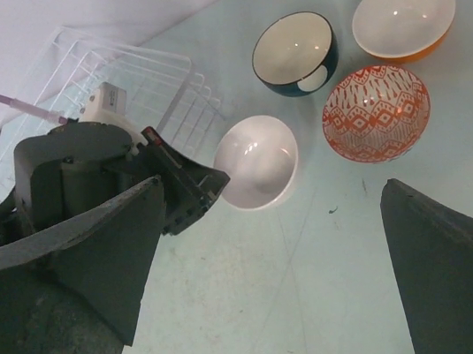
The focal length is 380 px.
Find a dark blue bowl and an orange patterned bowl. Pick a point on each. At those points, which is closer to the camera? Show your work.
Dark blue bowl: at (294, 58), depth ≈ 53.8 cm
Orange patterned bowl: at (377, 107), depth ≈ 45.5 cm
Compare the depths: 45.5 < 53.8
Closer to the camera: orange patterned bowl
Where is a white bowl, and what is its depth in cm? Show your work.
Position in the image: (257, 148)
Edge pixels: (245, 119), (269, 207)
Size in pixels = √((269 - 245)² + (207 - 119)²) = 91 px
Actual size ≈ 10.9 cm
Distance from the camera = focal length × actual size / size in pixels = 380 × 10.9 / 91 = 45.5 cm
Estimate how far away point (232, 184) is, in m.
0.45
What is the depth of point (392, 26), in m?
0.48
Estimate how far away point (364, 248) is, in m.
0.42
